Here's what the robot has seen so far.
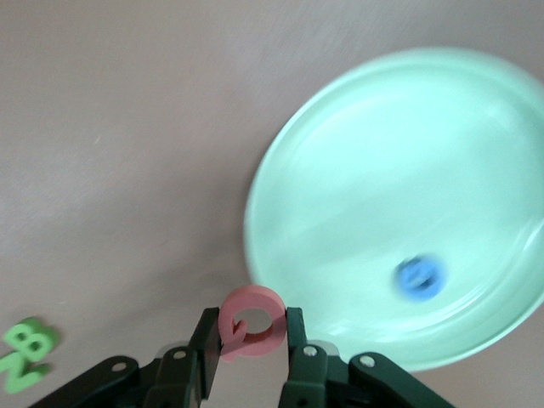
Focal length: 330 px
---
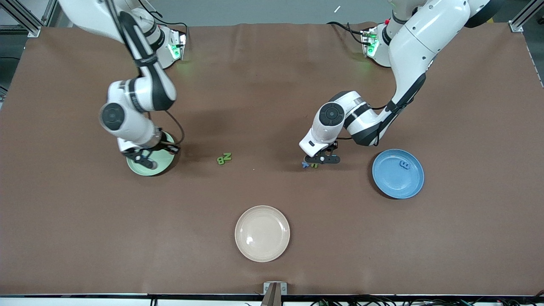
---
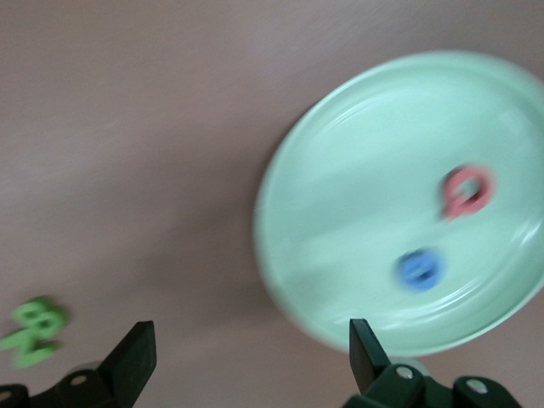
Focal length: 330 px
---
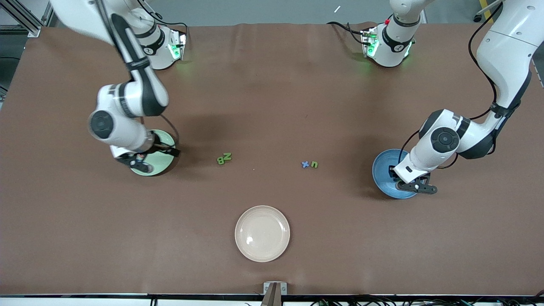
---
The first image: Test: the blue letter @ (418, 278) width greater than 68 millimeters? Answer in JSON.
{"estimate": false}
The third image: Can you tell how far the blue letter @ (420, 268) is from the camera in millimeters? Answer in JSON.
{"estimate_mm": 233}
